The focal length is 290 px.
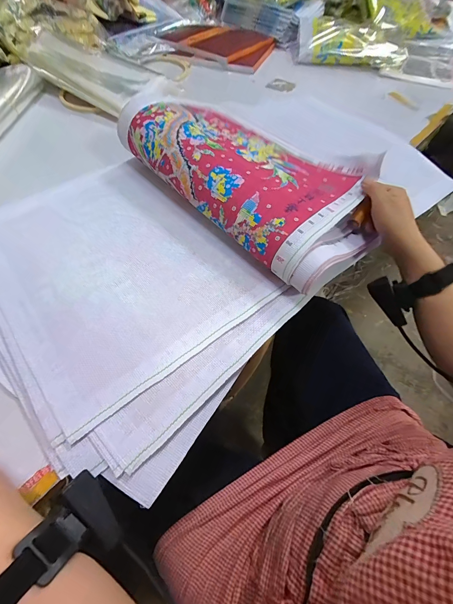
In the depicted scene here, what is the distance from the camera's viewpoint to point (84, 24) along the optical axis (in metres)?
0.711

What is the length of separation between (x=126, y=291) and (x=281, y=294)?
0.720 feet

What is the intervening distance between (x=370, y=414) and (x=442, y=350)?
0.458ft

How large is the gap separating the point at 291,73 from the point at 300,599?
3.373 ft

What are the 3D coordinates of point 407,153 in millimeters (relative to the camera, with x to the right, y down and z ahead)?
(362, -297, 581)

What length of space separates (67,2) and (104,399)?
88.9 centimetres

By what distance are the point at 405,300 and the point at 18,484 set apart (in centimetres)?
50.1

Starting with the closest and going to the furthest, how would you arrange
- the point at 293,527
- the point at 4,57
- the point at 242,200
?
1. the point at 293,527
2. the point at 242,200
3. the point at 4,57

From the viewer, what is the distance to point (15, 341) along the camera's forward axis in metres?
0.361

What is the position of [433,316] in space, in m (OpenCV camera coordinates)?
(0.279, 0.020, 0.390)

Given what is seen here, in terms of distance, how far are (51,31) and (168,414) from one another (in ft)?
3.031

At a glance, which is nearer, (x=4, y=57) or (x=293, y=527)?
(x=293, y=527)

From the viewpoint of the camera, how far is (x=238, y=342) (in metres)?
0.374

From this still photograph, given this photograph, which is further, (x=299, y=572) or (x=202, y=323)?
(x=202, y=323)

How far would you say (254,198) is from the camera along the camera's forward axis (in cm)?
40.6

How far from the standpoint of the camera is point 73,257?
43.5 cm

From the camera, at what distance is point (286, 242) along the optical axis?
1.236 feet

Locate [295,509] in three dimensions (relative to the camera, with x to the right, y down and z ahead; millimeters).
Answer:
(83, 249, 348)

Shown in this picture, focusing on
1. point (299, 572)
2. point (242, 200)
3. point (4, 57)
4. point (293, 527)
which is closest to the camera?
point (299, 572)

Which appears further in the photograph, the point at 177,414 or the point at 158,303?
the point at 158,303

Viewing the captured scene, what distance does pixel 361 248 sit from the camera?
0.458 meters

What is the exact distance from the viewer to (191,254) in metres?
0.448

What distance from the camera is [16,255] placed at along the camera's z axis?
0.433 m
